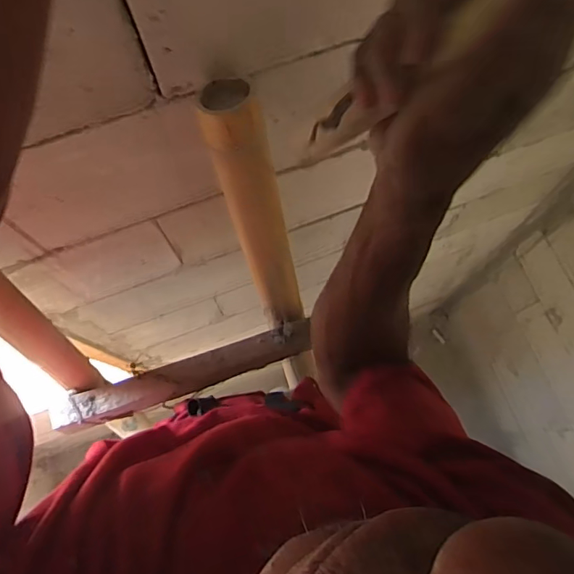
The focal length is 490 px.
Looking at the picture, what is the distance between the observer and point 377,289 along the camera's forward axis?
0.334m

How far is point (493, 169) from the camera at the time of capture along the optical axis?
1.019m

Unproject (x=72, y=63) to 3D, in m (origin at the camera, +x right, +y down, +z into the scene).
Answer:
(-0.169, -0.176, 0.382)

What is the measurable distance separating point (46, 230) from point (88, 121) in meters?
0.192

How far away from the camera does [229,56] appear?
0.439 m

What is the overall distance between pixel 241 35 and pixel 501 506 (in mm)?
406

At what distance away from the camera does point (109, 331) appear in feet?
3.296

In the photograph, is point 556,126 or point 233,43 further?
point 556,126

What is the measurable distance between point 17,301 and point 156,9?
36.0 cm

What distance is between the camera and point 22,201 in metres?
0.521

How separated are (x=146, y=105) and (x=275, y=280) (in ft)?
0.939

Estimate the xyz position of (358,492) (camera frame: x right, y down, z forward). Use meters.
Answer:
(0.040, 0.116, 0.275)

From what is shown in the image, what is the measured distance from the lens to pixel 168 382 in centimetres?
71.3

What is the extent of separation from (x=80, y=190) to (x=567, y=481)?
2.176 metres

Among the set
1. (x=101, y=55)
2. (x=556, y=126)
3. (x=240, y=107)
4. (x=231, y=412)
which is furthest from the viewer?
(x=556, y=126)

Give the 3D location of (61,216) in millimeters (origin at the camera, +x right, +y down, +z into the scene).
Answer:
(-267, -84, 576)

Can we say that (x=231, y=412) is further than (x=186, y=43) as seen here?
Yes

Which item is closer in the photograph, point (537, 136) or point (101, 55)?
point (101, 55)

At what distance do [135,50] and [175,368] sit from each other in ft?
1.471

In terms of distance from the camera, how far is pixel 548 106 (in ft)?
2.737

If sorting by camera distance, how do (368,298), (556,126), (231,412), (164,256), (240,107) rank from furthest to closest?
(556,126) → (164,256) → (231,412) → (240,107) → (368,298)

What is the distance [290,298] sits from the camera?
704 millimetres

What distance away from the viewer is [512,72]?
0.629 ft
